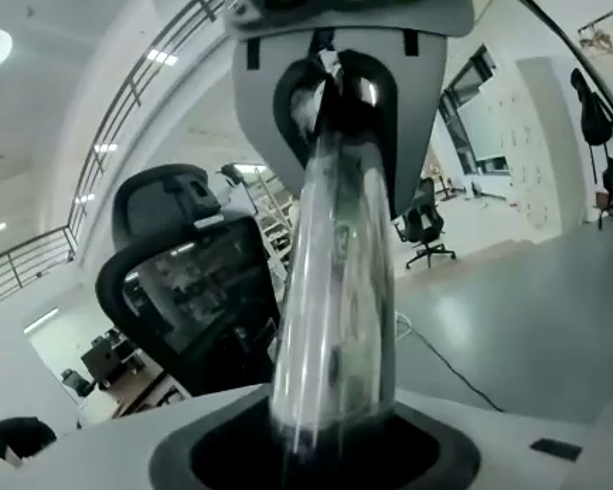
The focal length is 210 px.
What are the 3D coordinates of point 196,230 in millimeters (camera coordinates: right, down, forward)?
(-244, -38, 452)

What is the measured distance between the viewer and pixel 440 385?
769 millimetres

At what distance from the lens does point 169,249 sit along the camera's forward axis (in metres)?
0.402

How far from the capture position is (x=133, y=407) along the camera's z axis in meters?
2.087

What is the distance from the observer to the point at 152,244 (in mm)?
370

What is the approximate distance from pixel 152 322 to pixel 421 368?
1.196 metres

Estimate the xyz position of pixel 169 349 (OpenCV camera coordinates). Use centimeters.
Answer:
(-27.1, 19.3, 34.5)

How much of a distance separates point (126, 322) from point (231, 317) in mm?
247

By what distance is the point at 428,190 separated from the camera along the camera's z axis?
2.186 m

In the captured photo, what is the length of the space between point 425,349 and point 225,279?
1.148 m

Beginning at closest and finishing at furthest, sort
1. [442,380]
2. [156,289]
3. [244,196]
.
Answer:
[156,289] → [442,380] → [244,196]

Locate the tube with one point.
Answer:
[336, 276]

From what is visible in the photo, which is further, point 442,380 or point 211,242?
point 442,380

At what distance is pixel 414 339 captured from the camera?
1.156 m

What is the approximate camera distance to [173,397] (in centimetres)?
177.3

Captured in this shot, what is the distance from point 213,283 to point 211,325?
98 mm

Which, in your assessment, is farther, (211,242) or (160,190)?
(211,242)

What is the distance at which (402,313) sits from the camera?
4.770ft
